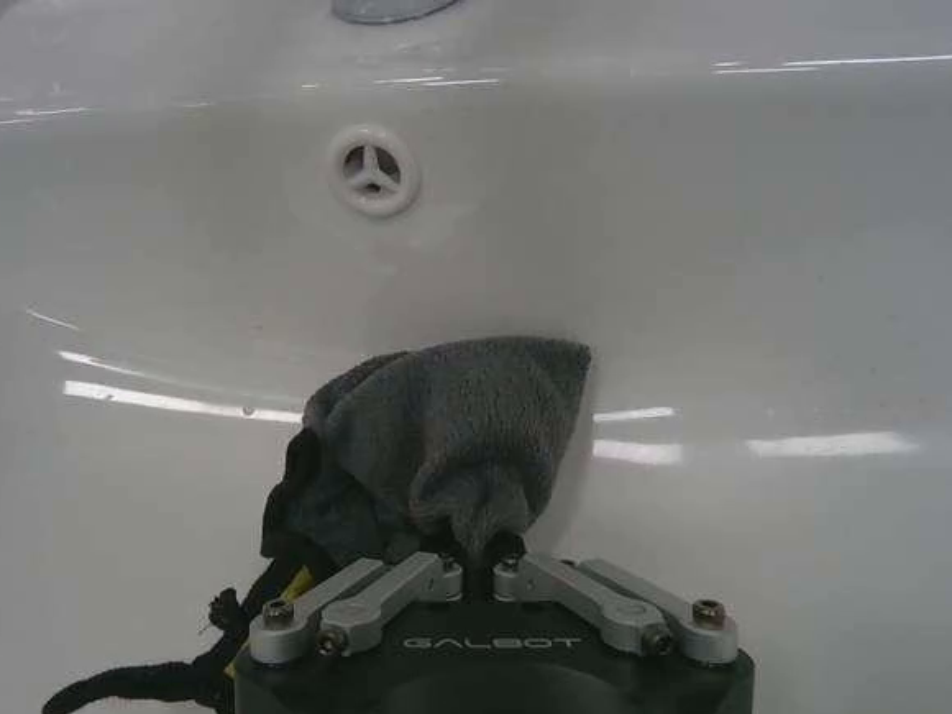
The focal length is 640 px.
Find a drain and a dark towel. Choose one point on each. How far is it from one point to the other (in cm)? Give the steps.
Drain: pixel (375, 176), depth ≈ 18.5 cm
Dark towel: pixel (470, 463), depth ≈ 17.6 cm
Difference in the image plane ≈ 8.7 cm
Depth difference = 18.5 - 17.6 = 0.9 cm
Distance = √(difference in the image plane² + depth difference²) = √(8.7² + 0.9²) = 8.7 cm
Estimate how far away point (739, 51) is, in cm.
15.3
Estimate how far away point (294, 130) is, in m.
0.184
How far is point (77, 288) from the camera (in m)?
0.237
